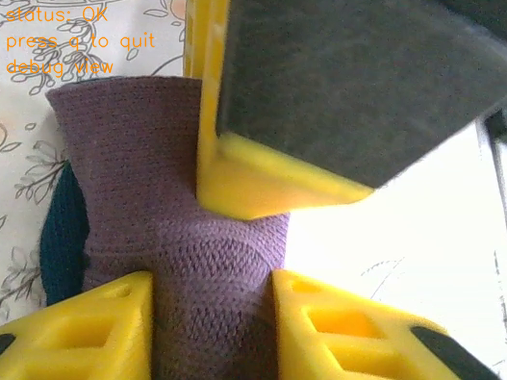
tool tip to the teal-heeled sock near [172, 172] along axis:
0.9 cm.
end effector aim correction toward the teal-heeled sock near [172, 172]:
0.9 cm to the left, then 2.9 cm up.
